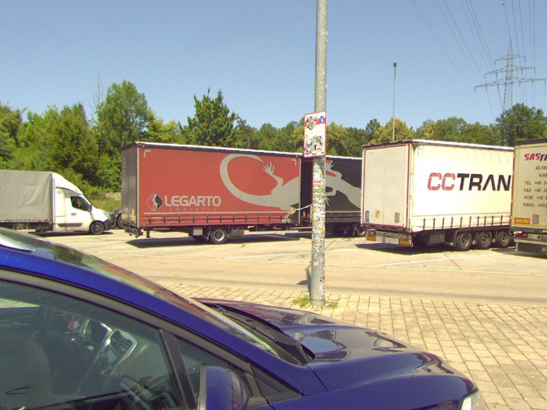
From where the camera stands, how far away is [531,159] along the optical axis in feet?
52.5

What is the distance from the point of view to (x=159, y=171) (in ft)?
57.9

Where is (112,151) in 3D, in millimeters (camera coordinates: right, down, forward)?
(-14978, -4774, 41057)

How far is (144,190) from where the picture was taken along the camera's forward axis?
56.8ft

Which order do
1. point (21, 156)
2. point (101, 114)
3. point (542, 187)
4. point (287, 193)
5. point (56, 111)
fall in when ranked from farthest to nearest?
point (56, 111) → point (101, 114) → point (21, 156) → point (287, 193) → point (542, 187)

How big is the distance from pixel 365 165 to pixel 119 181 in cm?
1041

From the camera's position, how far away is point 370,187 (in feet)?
57.7

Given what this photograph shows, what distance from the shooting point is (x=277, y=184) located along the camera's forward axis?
20623mm

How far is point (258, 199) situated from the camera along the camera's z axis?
20.0m

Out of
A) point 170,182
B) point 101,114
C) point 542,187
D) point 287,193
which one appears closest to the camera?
point 542,187

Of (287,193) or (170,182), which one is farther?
(287,193)

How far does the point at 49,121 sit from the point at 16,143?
585 centimetres

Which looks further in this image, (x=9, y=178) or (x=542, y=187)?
(x=9, y=178)

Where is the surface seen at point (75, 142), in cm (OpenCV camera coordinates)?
(-1650, -504, 3672)

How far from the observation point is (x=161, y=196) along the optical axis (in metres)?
17.7

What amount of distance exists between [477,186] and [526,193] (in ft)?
7.14

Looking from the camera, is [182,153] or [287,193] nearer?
[182,153]

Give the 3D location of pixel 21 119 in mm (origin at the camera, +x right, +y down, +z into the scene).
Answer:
(-26308, -8540, 45858)

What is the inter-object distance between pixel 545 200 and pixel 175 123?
1459 inches

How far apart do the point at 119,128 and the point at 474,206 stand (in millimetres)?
32592

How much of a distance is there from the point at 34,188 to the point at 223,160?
32.6ft

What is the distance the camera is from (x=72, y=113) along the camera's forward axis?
42.7m

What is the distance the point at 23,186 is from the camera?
2131 cm
